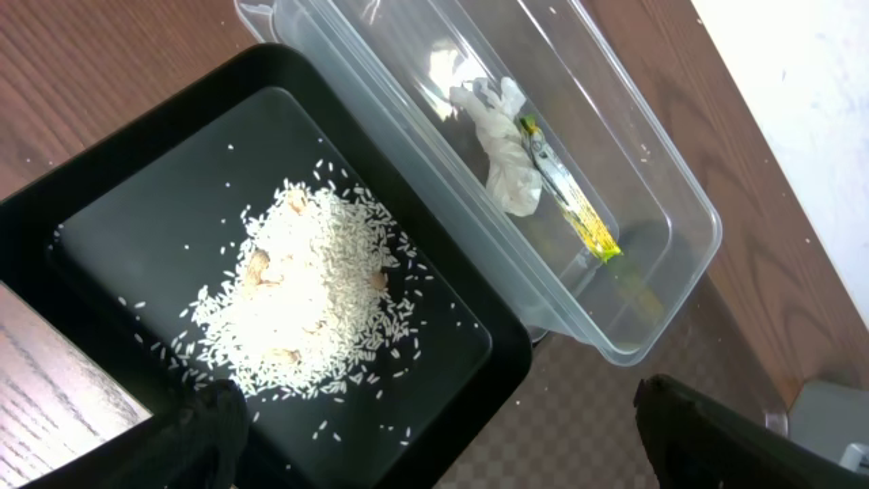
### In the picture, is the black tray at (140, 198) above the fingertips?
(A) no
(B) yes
(B) yes

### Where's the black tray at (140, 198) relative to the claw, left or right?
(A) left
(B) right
(A) left

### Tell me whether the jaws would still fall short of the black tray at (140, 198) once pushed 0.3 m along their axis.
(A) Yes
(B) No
(B) No

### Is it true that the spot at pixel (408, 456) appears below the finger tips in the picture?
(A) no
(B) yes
(B) yes

